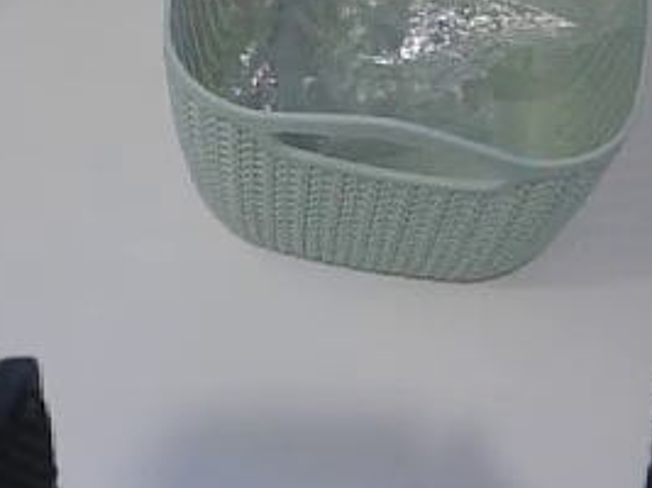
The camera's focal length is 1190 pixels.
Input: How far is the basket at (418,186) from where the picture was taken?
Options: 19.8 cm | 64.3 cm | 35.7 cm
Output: 35.7 cm
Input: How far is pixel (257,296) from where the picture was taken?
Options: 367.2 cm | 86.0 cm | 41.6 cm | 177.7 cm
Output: 41.6 cm
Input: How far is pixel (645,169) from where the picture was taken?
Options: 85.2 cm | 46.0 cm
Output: 46.0 cm
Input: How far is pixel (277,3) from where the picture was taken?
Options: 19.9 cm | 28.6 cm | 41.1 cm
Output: 41.1 cm
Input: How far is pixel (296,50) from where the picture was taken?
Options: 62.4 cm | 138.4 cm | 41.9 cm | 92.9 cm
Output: 41.9 cm
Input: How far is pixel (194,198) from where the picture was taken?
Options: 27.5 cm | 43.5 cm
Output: 43.5 cm
